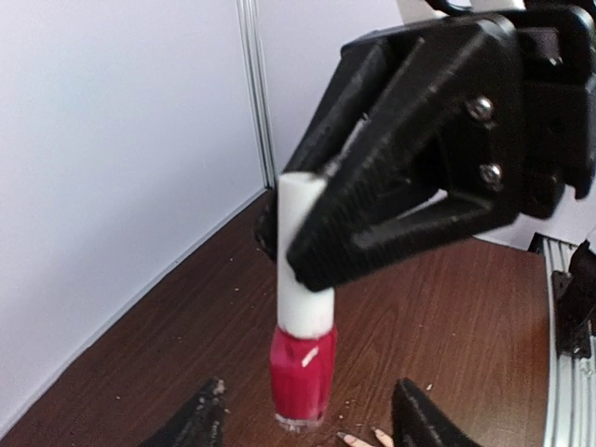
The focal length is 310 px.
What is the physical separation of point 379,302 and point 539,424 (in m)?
0.321

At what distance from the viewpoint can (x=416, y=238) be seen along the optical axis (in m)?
0.086

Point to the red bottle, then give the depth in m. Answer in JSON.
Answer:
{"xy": [303, 373], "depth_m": 0.086}

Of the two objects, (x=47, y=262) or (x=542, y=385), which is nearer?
(x=542, y=385)

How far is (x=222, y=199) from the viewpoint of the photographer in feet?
2.428

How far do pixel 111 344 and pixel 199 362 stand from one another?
0.602 ft

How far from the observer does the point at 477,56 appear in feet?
0.204

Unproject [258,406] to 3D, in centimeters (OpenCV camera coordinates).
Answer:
(-6.3, 22.9, 36.9)

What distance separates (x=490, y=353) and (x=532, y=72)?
17.53 inches

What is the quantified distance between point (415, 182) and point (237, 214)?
67.7cm

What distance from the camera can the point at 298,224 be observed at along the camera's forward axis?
0.077m

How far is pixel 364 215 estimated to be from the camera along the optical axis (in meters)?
0.076

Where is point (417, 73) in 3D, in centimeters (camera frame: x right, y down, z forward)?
(2.9, -4.1, 7.0)

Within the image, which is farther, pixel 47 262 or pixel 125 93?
pixel 125 93

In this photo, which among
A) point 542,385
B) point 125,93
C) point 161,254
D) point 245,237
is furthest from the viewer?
point 245,237

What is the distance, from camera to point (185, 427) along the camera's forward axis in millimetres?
69

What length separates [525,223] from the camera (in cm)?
58.9

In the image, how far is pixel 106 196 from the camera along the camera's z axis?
0.473 meters
